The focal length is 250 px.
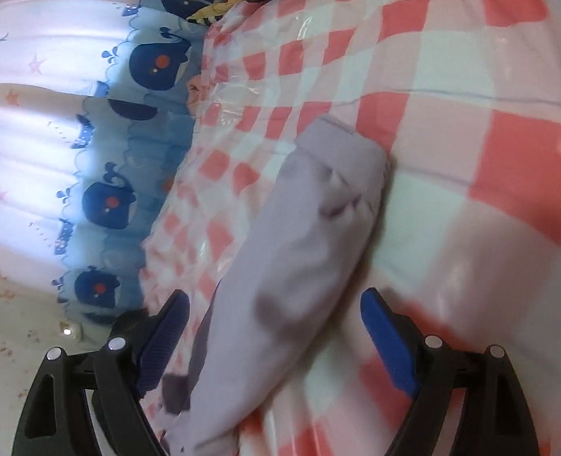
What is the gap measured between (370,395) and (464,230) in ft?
0.343

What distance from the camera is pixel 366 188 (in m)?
0.136

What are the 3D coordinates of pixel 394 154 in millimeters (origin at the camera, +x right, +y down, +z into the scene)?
(72, -46, 140)

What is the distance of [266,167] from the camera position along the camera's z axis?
1.085 feet

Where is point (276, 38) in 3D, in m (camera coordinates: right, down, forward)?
(-0.005, -0.336, 0.345)

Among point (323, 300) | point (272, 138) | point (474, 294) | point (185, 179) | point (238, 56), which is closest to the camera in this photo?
point (474, 294)

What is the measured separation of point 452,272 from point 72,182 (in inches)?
42.82

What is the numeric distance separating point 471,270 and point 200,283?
0.446 metres

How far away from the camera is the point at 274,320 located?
0.142m

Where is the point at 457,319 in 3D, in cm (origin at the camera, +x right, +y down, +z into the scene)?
(8.1, 4.2, 8.6)

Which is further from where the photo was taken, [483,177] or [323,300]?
[323,300]

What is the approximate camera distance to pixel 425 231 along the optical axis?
0.112 m

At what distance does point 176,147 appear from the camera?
2.852 feet

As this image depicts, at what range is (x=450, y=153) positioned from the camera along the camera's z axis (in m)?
0.100

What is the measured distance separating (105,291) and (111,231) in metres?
0.304

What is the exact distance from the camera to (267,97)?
38.0 centimetres

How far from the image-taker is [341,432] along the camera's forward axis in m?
0.117

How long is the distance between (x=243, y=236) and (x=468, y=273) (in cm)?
27.2

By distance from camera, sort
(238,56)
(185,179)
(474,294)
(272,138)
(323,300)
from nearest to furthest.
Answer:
1. (474,294)
2. (323,300)
3. (272,138)
4. (238,56)
5. (185,179)

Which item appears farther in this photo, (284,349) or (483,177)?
(284,349)

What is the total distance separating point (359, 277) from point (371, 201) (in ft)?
0.158

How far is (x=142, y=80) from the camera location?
2.316 feet

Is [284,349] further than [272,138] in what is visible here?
No
